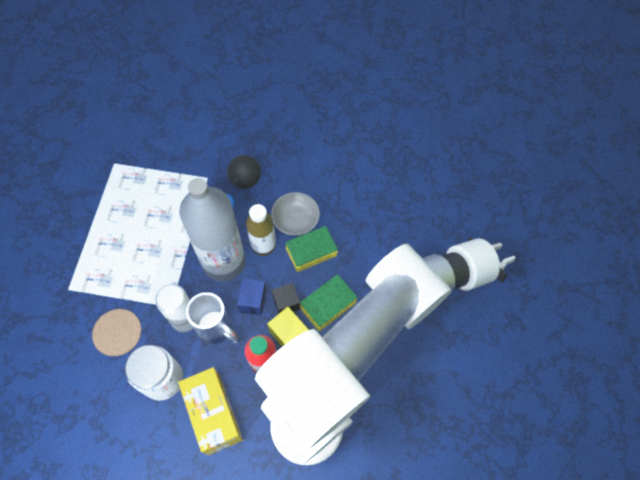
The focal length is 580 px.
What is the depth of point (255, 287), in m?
1.109
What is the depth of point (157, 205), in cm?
123.2
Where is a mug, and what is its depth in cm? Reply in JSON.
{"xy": [207, 315], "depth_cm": 113.0}
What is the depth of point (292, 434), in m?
0.853
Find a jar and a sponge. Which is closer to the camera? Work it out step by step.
Jar: pixel (153, 372), depth ≈ 97.1 cm
Sponge: pixel (311, 248), depth ≈ 116.1 cm
Depths: 97.1 < 116.1
Answer: jar
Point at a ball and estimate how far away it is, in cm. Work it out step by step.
Pixel: (243, 171)
Edges: (227, 172), (260, 172)
Apparent size = 260 − 227 = 33 px
True size ≈ 6.8 cm
Distance = focal length × true size / apparent size = 580 × 6.8 / 33 = 119.5 cm
